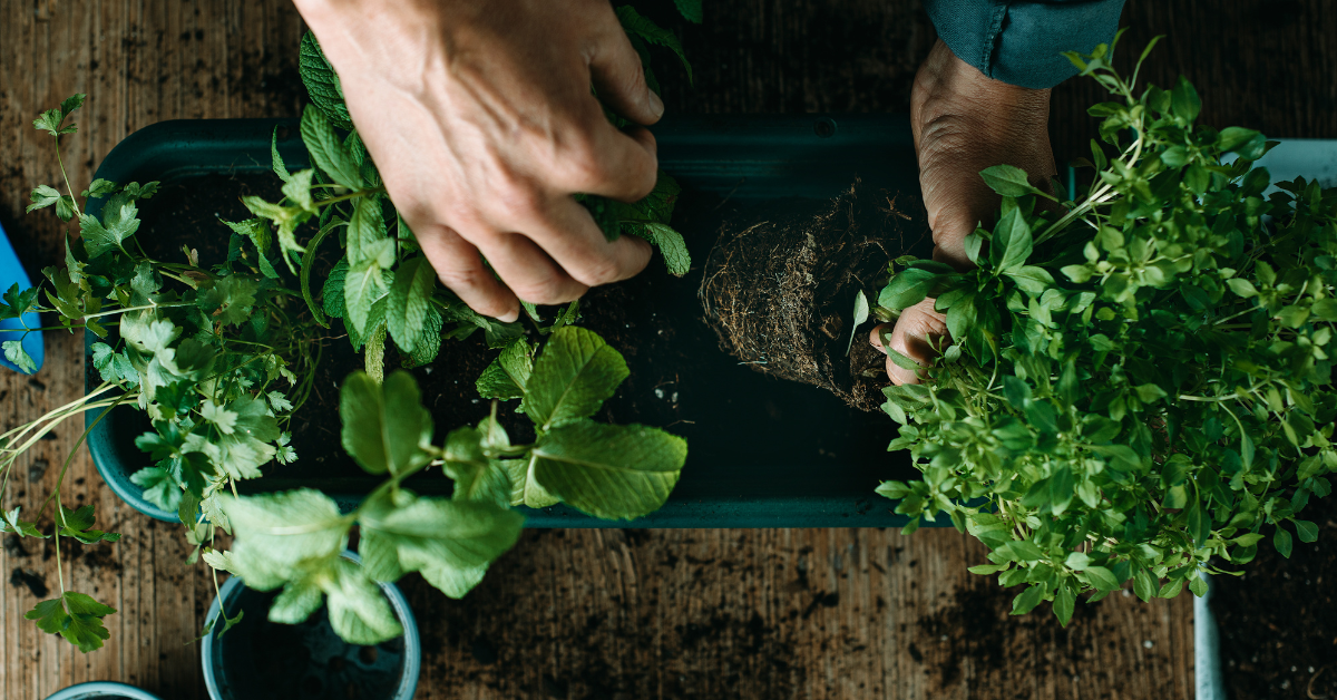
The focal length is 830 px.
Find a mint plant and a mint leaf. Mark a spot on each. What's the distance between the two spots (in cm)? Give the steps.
Mint plant: at (474, 504), depth ≈ 35.2 cm
Mint leaf: at (440, 538), depth ≈ 34.7 cm
Gap across the image ≈ 1.9 cm
Depth gap = 35.2 − 34.7 = 0.5 cm
Distance = √(gap across the image² + depth gap²) = √(1.9² + 0.5²) = 2.0 cm
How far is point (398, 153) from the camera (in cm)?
45.5
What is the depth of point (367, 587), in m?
0.368
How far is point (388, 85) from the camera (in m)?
0.441
